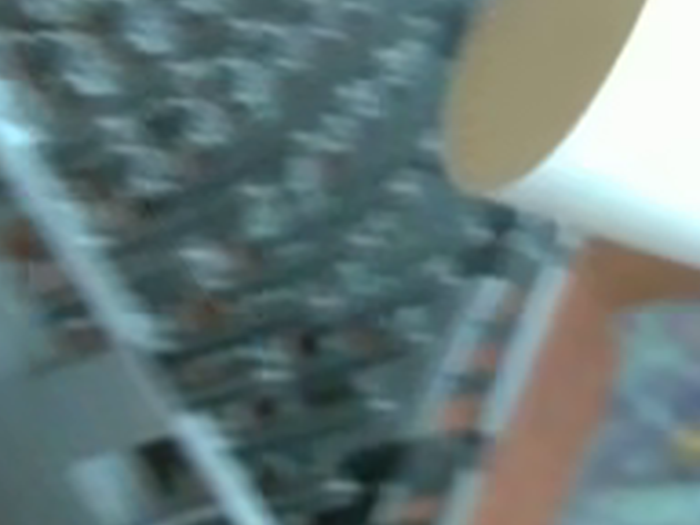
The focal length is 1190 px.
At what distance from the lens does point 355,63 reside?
680 millimetres

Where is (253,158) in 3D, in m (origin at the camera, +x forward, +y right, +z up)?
(0.583, -0.044, 0.050)

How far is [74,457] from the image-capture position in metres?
0.405

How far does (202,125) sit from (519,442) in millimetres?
358

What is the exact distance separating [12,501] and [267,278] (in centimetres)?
18.3

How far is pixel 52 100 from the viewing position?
0.494 meters

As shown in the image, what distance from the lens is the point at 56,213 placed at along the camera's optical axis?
365 mm

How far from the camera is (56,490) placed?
0.414 m

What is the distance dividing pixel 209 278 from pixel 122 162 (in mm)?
64

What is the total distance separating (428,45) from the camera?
758 mm

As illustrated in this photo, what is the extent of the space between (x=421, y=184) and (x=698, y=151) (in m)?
0.462

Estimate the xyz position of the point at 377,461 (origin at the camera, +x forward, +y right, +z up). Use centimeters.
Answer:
(55.1, 1.4, -9.2)

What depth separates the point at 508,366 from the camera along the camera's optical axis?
0.600 meters

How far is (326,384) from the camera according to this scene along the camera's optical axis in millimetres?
575

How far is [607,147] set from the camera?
0.804ft

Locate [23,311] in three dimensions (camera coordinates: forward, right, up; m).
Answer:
(0.386, -0.100, -0.016)
